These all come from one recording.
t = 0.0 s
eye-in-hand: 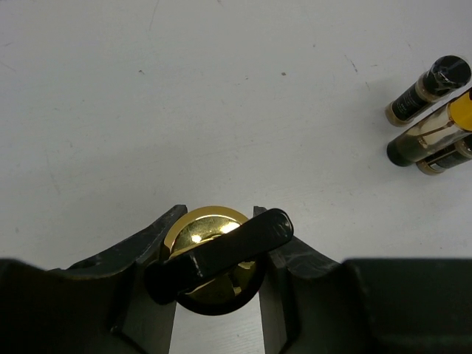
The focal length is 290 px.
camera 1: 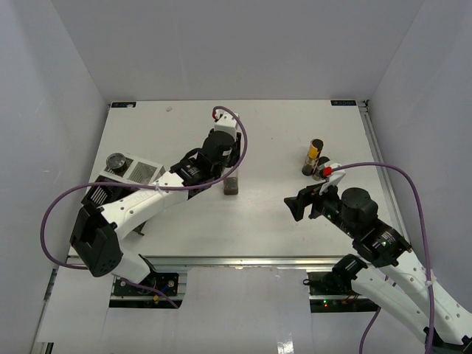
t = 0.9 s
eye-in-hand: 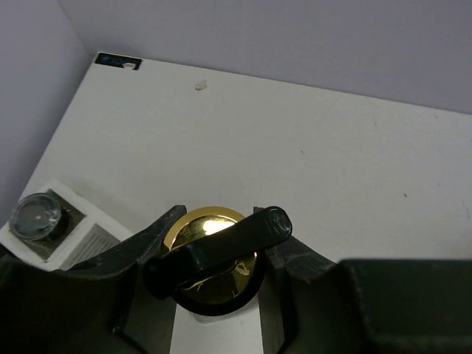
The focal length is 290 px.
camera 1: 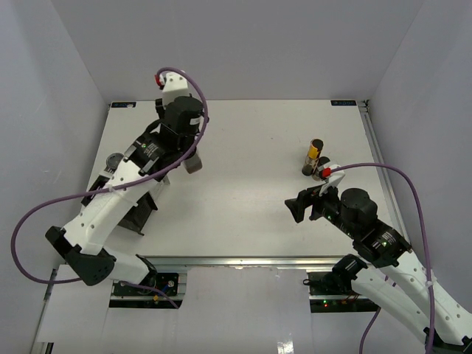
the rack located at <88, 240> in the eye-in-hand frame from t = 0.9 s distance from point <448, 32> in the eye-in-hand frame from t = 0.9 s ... 25.3 in.
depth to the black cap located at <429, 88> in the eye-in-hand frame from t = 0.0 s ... 13.5 in.
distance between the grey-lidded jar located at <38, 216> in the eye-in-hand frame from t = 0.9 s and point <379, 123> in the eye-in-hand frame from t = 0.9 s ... 24.7 in.
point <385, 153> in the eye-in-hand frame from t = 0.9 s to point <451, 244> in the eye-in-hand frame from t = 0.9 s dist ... 7.7 in.
